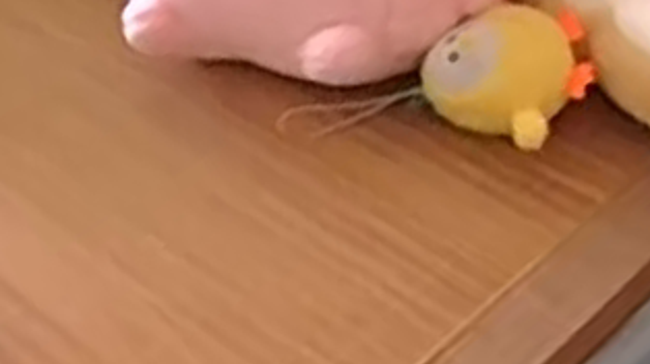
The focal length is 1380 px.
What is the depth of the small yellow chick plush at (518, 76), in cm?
78.4
